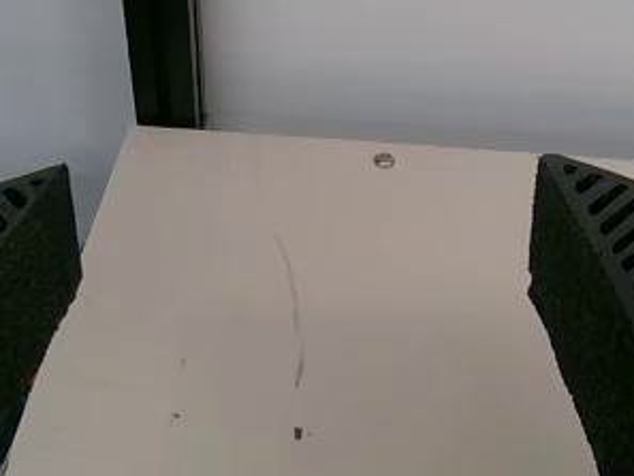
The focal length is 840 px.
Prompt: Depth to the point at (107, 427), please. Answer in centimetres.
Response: ~39.7 centimetres

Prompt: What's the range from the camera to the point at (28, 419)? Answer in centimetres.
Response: ~39.8 centimetres

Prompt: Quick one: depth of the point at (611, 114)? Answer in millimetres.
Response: ~580 millimetres

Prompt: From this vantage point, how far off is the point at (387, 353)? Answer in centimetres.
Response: ~43.3 centimetres

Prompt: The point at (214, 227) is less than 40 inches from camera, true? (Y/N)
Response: Y

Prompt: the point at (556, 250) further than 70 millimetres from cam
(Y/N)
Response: Y

